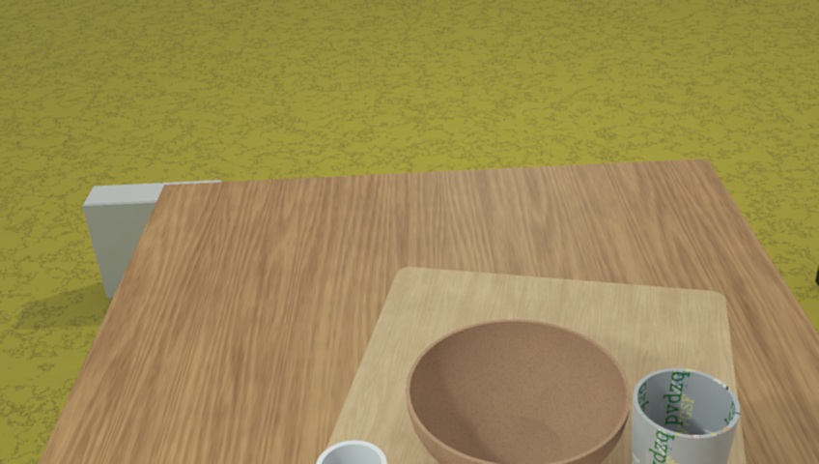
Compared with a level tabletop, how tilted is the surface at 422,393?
65 degrees
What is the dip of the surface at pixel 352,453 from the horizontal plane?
90 degrees
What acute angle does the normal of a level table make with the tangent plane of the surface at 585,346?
6 degrees
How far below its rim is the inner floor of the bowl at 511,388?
0.084 m
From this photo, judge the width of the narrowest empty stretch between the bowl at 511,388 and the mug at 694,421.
0.005 m
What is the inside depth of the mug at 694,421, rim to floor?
0.119 m
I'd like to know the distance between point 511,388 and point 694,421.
0.206 m
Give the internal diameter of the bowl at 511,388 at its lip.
0.216 m
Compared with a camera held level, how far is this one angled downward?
31 degrees
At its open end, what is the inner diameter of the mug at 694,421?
0.087 m
